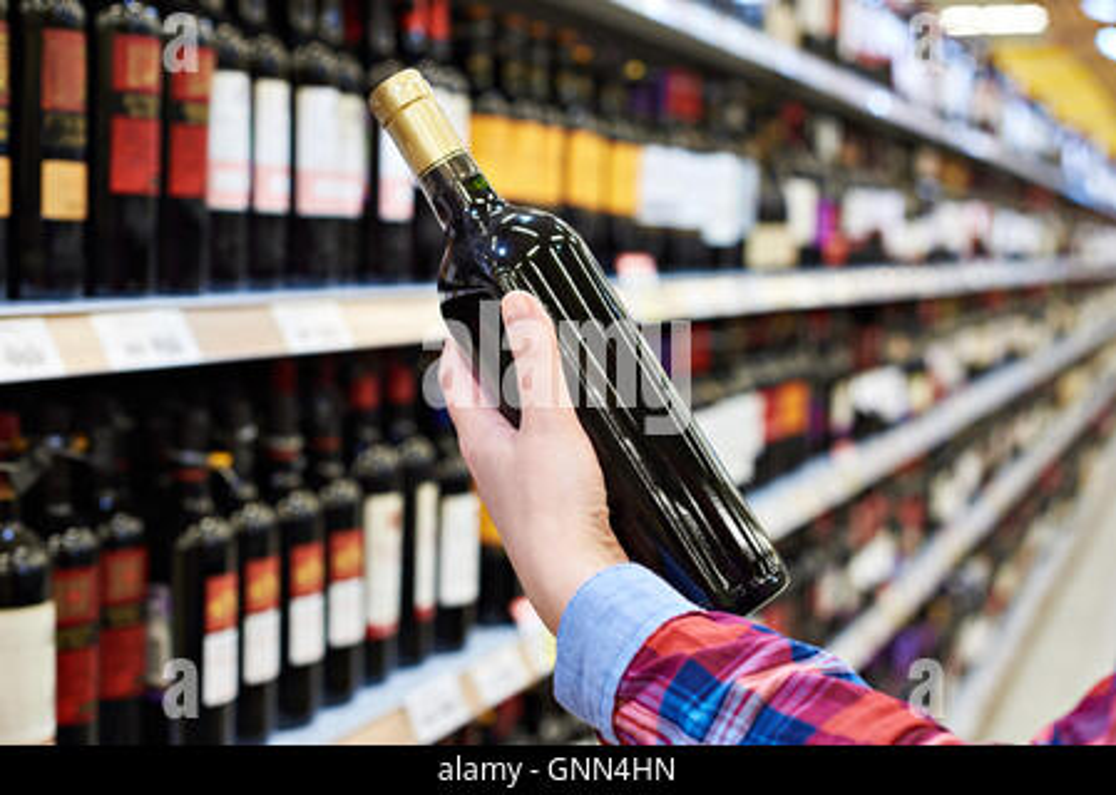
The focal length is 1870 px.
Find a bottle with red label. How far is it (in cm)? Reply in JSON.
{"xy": [297, 552], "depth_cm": 138.1}
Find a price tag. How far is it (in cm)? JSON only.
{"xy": [145, 339], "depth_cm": 116.6}
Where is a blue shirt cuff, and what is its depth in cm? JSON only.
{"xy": [607, 637], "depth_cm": 89.5}
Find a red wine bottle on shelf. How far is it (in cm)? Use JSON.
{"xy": [572, 289], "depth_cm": 102.2}
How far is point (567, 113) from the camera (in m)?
1.765
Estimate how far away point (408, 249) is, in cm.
152.6
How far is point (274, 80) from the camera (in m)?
1.334
